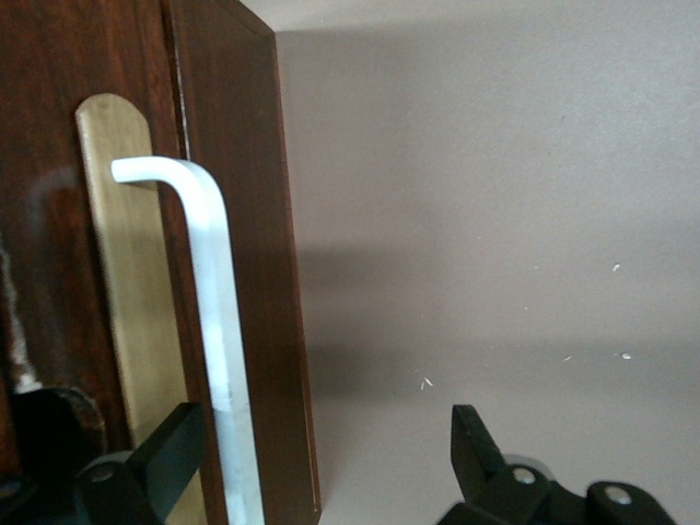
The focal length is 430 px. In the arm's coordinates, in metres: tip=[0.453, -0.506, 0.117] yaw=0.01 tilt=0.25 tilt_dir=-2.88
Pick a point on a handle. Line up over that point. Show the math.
Handle: at (213, 306)
Spot straight below the gripper: (382, 332)
Offset right in the image ≈ -0.027 m
Offset up in the image ≈ 0.054 m
Image right, in the arm's axes = (cos(yaw), sin(yaw)) = (cos(0.01), sin(0.01)) = (1.000, 0.010)
Image up, in the arm's axes = (-sin(yaw), cos(yaw)) = (-0.010, 1.000)
Move = offset right * image right + offset up * image up = -0.027 * (1.000, 0.010) + 0.054 * (-0.010, 1.000) = (-0.028, 0.054) m
Target = tip + move = (0.453, -0.506) + (-0.028, 0.054) = (0.425, -0.452) m
Length of the move = sqrt((-0.028)^2 + 0.054^2) = 0.061 m
Lined up to begin with (within 0.02 m)? 0.061 >= 0.02, so no
